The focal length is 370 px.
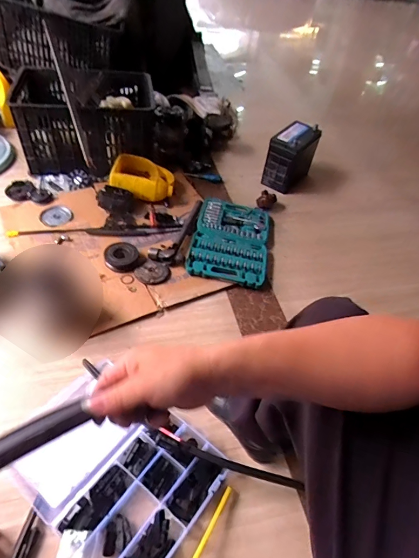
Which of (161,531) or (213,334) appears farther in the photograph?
(213,334)

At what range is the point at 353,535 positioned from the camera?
0.408m

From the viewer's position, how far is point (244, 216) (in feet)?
4.519

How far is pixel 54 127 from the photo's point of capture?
4.218 feet

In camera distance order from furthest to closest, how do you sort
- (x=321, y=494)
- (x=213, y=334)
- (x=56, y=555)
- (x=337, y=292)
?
(x=337, y=292)
(x=213, y=334)
(x=56, y=555)
(x=321, y=494)

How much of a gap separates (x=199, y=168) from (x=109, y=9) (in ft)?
2.334

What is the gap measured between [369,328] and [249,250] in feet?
2.877

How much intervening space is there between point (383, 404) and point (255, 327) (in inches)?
27.94

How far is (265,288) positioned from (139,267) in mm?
403

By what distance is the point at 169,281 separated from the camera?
1.143m

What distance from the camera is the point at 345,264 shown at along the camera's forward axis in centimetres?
138.0

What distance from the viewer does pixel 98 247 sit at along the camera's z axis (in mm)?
1186

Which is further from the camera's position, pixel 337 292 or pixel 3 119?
pixel 3 119

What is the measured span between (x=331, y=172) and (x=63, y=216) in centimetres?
136.9

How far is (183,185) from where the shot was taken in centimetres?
146.7

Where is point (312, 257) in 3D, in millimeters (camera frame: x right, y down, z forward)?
(392, -81, 1391)

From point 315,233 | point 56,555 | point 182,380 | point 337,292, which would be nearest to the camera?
point 182,380

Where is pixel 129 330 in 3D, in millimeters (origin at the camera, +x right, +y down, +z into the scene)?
(-221, 142, 1006)

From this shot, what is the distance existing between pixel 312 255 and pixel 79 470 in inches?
41.37

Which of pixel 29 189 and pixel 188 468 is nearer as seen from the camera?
pixel 188 468

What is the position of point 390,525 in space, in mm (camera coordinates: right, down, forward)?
(199, 272, 403)

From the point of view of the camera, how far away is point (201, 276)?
3.778 feet

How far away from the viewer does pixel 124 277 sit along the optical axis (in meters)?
1.113
